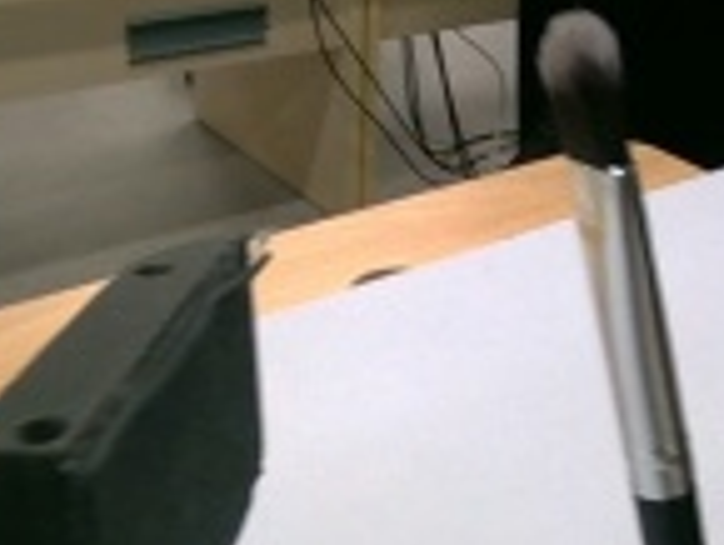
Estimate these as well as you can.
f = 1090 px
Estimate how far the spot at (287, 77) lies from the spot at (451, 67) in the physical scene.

30.9 cm or so.

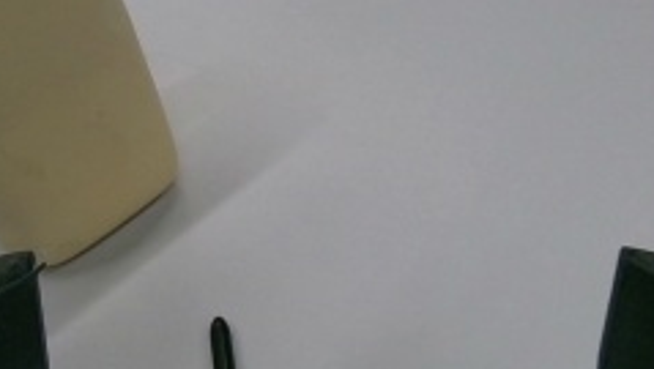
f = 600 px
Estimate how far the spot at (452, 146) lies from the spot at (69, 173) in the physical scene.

15.4 cm or so.

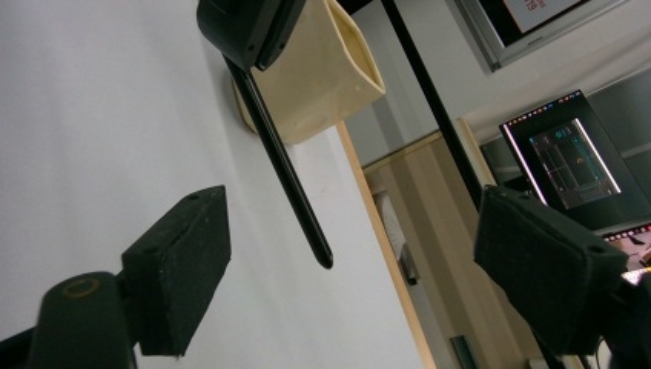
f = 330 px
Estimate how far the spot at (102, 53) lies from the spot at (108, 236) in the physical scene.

11.5 cm or so.

